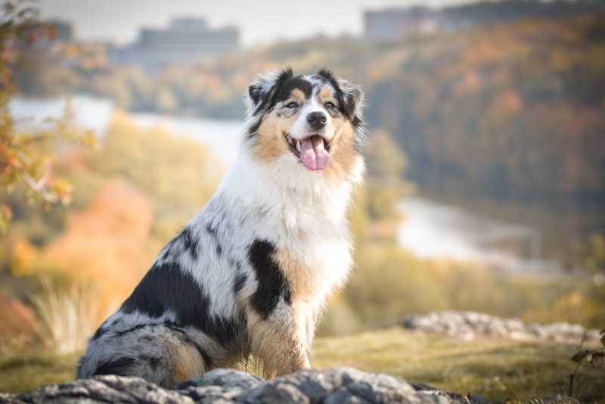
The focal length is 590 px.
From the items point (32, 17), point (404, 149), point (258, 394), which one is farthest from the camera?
point (404, 149)

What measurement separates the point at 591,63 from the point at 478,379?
4257 centimetres

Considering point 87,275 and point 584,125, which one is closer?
point 87,275

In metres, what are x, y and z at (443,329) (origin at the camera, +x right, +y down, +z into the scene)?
(2.36, 2.14, 9.91)

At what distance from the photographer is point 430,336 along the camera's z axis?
955cm

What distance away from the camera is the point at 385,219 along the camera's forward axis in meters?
42.1

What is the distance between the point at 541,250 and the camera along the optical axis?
124ft

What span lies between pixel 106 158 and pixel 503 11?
34369 millimetres

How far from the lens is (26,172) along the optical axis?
6.84 m

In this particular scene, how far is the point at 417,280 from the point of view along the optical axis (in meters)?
22.3

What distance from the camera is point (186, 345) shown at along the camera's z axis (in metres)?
3.94

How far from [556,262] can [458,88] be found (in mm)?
16348

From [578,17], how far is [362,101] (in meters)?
46.6

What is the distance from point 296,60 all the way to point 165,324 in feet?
149

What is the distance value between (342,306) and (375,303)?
5.53 feet

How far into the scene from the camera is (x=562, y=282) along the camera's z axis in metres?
29.1

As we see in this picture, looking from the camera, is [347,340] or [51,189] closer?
[51,189]

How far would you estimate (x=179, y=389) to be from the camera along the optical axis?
3471 mm

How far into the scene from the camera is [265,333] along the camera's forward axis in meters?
3.95

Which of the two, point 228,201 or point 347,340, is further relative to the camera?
point 347,340

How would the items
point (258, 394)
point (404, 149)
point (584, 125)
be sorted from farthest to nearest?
1. point (404, 149)
2. point (584, 125)
3. point (258, 394)

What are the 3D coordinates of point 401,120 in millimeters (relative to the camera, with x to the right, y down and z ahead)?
(7851, -6418, 46656)

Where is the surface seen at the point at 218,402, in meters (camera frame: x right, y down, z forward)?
(-0.45, 1.06, 3.12)
